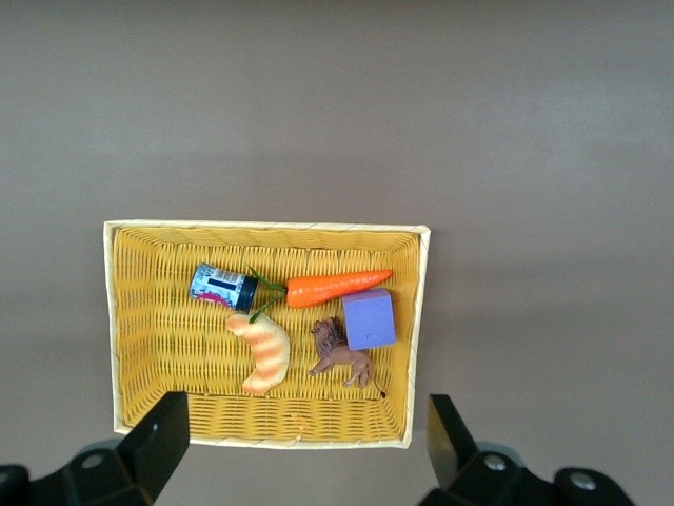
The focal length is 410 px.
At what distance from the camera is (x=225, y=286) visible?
0.510 m

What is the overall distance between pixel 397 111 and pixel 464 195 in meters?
0.143

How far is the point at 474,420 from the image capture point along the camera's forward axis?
59.5 centimetres

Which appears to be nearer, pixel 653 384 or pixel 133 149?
pixel 133 149

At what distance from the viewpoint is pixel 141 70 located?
20.32 inches

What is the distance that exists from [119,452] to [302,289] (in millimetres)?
412

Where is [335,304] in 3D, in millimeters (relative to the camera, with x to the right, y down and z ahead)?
(-6, 67, 557)

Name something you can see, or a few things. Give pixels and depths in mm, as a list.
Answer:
- purple cube (369, 318): 505 mm
- small can (221, 285): 510 mm
- striped croissant toy (263, 353): 532 mm
- carrot (337, 286): 531 mm
- yellow basket (263, 226): 477 mm

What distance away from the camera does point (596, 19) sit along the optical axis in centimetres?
51.6

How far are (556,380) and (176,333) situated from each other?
0.548 meters

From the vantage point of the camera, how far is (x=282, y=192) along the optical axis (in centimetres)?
54.2

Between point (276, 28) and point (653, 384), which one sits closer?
point (276, 28)

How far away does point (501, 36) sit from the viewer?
517 millimetres

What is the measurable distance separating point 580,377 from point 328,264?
404 mm

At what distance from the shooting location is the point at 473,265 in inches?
22.09

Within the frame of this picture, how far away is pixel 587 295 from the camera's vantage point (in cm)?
57.0

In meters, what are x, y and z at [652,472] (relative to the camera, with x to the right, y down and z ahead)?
(0.473, 0.330, 0.612)
